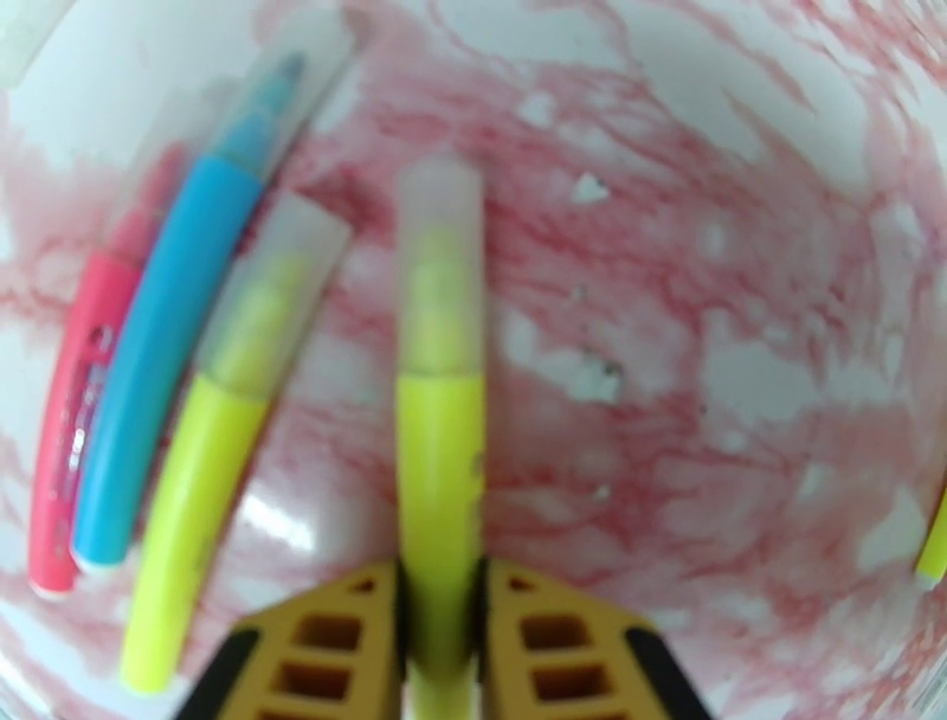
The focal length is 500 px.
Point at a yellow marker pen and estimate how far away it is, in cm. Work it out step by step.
Pixel: (442, 420)
Endpoints: (398, 438), (484, 438)
Size in pixels = 484 - 398 = 86 px
True size ~ 1.4 cm
Distance from the camera = focal length * true size / size in pixels = 500 * 1.4 / 86 = 8.1 cm
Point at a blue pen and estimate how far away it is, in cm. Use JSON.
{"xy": [297, 69], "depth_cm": 8.9}
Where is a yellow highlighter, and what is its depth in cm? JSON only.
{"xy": [268, 301], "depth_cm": 8.1}
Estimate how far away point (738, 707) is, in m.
0.097
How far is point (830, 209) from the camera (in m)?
0.091
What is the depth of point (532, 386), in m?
0.093
